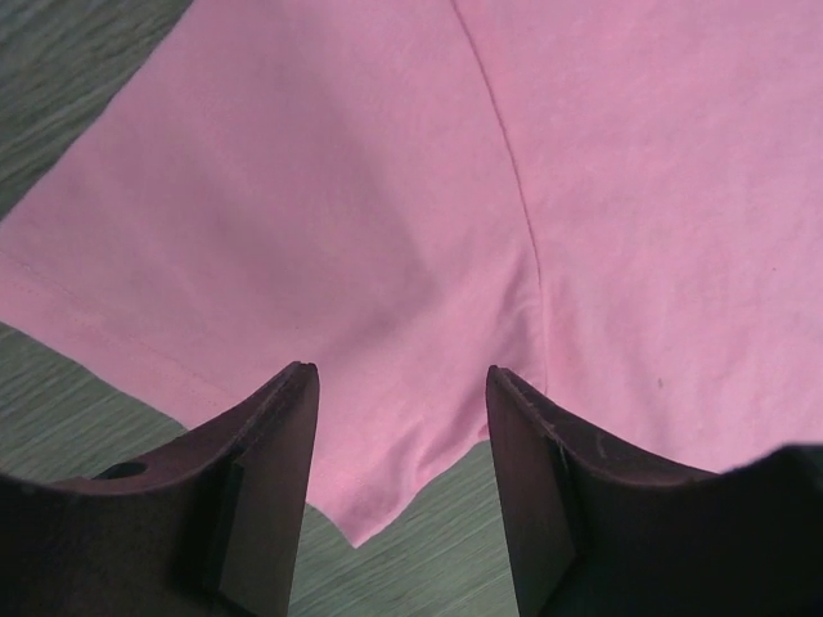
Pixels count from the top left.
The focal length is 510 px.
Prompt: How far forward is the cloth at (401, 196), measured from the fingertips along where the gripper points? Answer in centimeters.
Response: 6.7 centimeters.

